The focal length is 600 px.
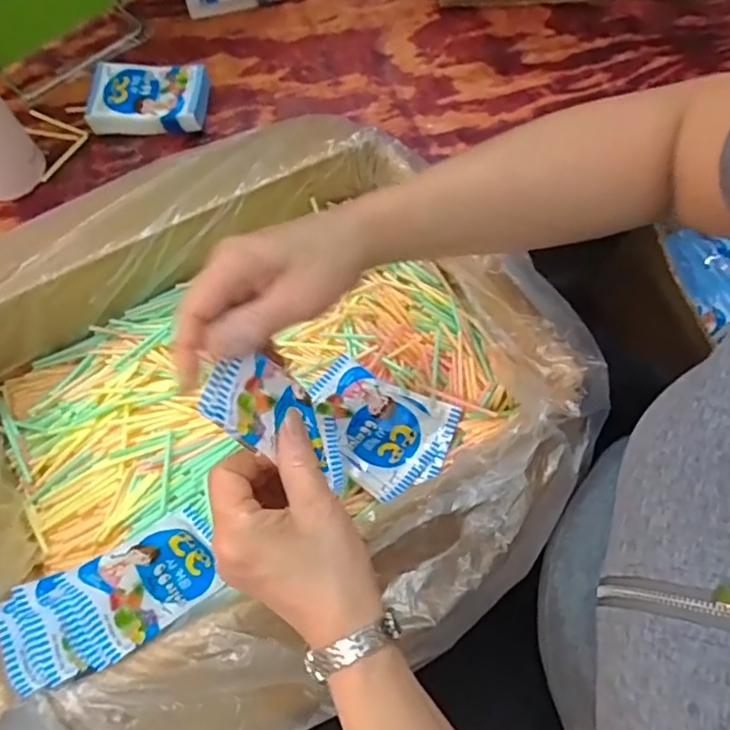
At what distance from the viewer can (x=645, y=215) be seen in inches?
14.43

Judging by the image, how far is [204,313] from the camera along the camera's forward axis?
311 mm

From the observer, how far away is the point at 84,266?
17.55 inches

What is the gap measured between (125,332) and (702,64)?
62.9cm

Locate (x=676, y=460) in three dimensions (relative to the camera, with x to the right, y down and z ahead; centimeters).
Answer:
(13.4, 4.1, 26.1)

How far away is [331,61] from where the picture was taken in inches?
24.74

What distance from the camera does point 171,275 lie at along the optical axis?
1.652 ft

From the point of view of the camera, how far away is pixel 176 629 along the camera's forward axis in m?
0.355

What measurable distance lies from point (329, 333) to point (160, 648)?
0.857ft

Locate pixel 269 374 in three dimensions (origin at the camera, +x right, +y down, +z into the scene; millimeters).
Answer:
(-53, 6, 328)

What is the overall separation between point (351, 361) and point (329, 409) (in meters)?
0.045

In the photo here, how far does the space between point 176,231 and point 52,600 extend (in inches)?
10.72

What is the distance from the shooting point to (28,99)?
59.8 cm

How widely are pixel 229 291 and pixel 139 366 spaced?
215 mm

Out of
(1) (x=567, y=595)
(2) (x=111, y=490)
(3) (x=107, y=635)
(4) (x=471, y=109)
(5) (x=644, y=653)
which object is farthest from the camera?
(4) (x=471, y=109)

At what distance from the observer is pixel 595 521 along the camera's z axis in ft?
1.357

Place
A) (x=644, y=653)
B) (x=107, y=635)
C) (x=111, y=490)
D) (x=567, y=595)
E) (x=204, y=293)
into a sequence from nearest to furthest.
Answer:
(x=644, y=653), (x=204, y=293), (x=107, y=635), (x=567, y=595), (x=111, y=490)

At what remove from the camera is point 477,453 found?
38.0 cm

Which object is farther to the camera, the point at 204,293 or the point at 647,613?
the point at 204,293

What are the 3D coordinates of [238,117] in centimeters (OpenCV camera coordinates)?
(-12.5, -24.5, 58.6)

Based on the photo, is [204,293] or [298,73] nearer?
[204,293]

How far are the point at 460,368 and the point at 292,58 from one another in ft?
1.301

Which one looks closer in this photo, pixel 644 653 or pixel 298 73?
pixel 644 653
